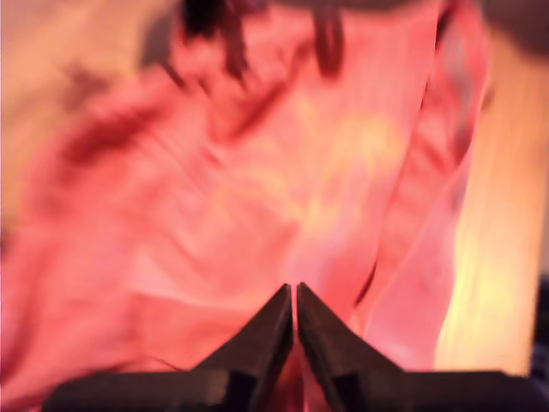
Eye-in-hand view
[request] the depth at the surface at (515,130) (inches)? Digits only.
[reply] 8.9
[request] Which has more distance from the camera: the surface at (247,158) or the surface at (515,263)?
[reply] surface at (247,158)
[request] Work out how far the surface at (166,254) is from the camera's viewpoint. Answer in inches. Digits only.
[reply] 8.8
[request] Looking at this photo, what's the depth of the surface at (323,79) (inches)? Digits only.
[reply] 10.1
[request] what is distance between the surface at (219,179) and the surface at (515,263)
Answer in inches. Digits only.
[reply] 6.6
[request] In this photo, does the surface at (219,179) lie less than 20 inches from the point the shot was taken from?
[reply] yes
